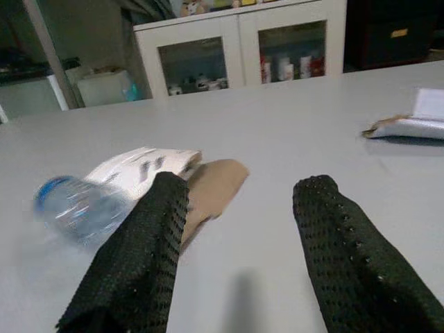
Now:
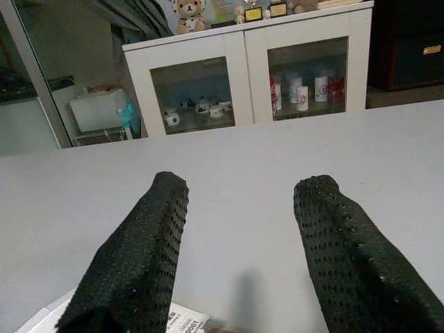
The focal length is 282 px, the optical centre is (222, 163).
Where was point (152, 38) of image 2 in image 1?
[158, 20]
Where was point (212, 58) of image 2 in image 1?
[210, 38]
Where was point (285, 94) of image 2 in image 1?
[275, 71]
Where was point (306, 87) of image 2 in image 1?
[291, 65]
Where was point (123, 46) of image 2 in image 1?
[134, 27]
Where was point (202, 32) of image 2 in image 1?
[202, 15]
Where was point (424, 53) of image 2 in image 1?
[393, 36]
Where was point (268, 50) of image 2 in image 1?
[259, 32]
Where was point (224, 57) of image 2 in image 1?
[220, 38]
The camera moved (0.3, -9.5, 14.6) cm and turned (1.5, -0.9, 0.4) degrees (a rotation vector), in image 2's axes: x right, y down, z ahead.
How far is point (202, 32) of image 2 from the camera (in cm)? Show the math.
Match in image 1: (202, 15)
Lens distortion: small
Without the rotation = (202, 15) rotated by (-1.5, 0.9, -0.4) degrees = (206, 25)
Disparity in y = 25 - 32 = -7 px, too small to triangulate
Depth by eye: about 83.0 cm
